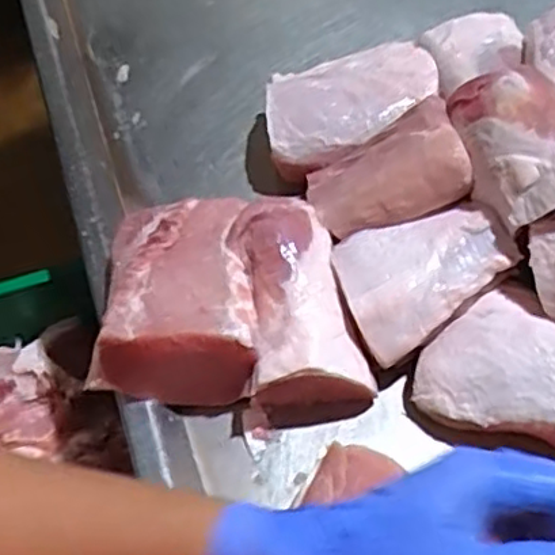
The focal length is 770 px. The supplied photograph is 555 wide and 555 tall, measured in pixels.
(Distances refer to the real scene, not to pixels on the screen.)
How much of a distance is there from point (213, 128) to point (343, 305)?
28.4cm

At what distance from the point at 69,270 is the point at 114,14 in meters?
0.31

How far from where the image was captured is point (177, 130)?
0.81m

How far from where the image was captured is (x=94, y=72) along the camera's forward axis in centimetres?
86.0

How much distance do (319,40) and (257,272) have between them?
1.174 feet

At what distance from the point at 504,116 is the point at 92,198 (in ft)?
1.24

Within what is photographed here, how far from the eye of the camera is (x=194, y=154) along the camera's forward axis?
785 millimetres

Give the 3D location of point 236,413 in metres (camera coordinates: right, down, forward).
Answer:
(-0.033, 0.109, 0.621)

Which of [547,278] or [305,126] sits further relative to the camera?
[305,126]

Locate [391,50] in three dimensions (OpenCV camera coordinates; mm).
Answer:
(111, -219, 757)

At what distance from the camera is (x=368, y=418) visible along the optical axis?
612 millimetres

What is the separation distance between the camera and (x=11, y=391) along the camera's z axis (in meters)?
0.81

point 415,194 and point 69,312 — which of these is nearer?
point 415,194

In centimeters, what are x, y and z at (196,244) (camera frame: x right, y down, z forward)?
(-6.6, -2.6, 63.7)

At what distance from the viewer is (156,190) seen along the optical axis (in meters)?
0.76

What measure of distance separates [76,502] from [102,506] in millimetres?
11

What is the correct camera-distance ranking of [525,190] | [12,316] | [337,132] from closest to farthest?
[525,190], [337,132], [12,316]

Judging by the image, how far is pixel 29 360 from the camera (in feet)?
2.69

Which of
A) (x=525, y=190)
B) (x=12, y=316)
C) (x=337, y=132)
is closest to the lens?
(x=525, y=190)

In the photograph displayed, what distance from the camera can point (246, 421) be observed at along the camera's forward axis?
617 millimetres

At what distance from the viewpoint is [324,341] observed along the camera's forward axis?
0.58 meters

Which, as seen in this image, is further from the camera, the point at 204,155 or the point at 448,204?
the point at 204,155

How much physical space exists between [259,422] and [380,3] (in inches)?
19.74
